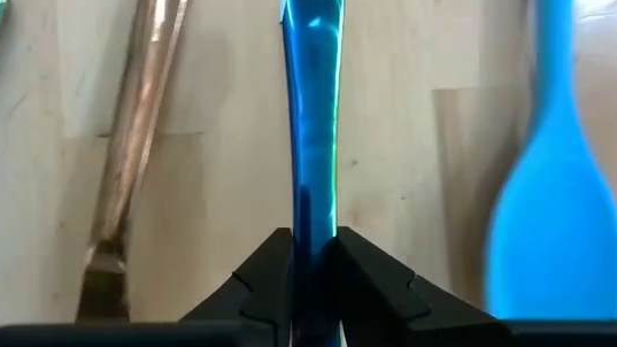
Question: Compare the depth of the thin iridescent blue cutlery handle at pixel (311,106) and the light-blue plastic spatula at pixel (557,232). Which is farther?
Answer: light-blue plastic spatula

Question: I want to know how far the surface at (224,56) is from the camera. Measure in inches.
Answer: 5.1

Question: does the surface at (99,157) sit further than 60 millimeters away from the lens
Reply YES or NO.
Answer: YES

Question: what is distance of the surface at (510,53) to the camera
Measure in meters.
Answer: 0.156

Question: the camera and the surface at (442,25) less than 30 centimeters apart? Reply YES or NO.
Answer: YES

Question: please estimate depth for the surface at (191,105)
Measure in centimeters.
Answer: 12.5

